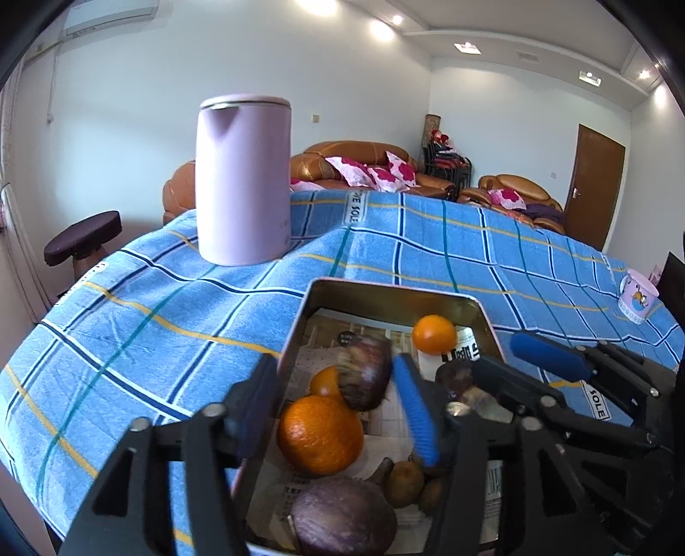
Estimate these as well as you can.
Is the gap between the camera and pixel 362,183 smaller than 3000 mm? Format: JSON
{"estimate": true}

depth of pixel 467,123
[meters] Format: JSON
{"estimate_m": 3.177}

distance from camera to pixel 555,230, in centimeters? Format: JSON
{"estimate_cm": 224.6}

